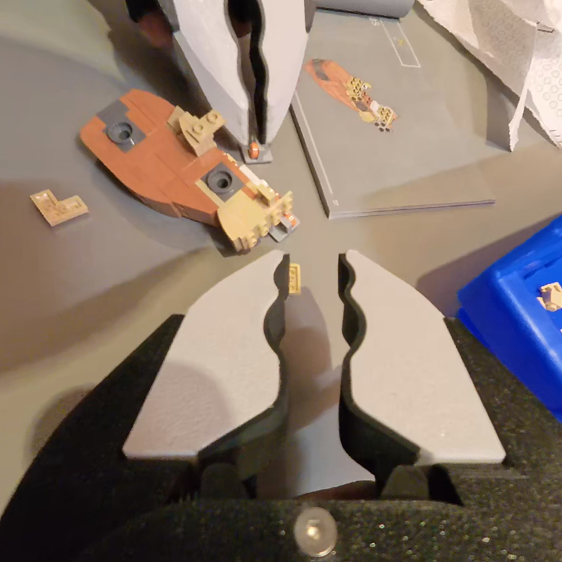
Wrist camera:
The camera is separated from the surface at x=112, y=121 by eighteen centimetres.
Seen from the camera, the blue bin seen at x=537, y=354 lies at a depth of fourteen centimetres.
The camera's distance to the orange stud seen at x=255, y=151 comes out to twenty centimetres.
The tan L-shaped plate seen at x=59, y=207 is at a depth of seventeen centimetres.
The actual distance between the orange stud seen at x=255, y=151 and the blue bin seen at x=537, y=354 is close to seventeen centimetres.
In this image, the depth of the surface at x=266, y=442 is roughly seven centimetres.
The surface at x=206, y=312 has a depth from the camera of ten centimetres.
